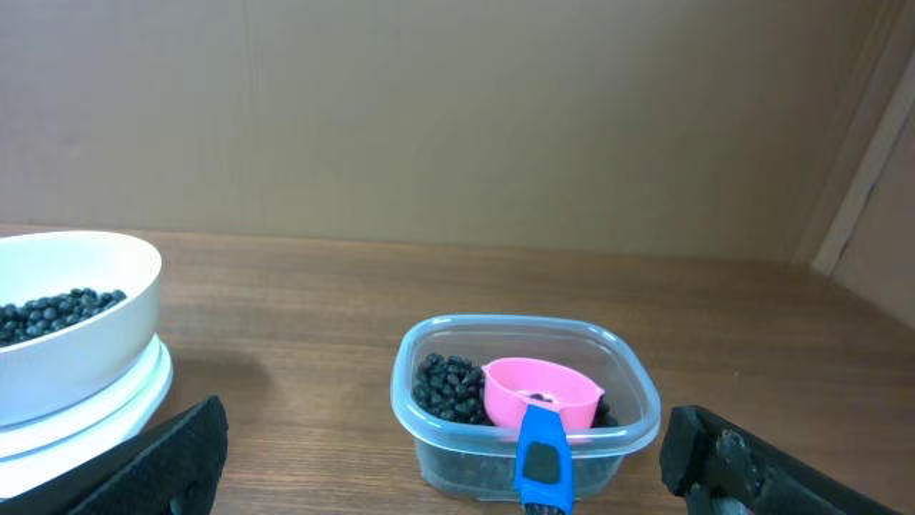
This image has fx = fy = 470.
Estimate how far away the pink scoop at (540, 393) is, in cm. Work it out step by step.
Actual size ≈ 7.5 cm
Opposite edges: (486, 392), (601, 395)
Size in the image = √((601 − 486)² + (395 − 392)²) = 115 px
Depth = focal length × actual size ÷ size in the image = 470 × 7.5 ÷ 115 = 30.7 cm
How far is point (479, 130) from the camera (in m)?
0.575
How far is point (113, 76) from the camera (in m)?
0.540
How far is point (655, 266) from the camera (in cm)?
61.8
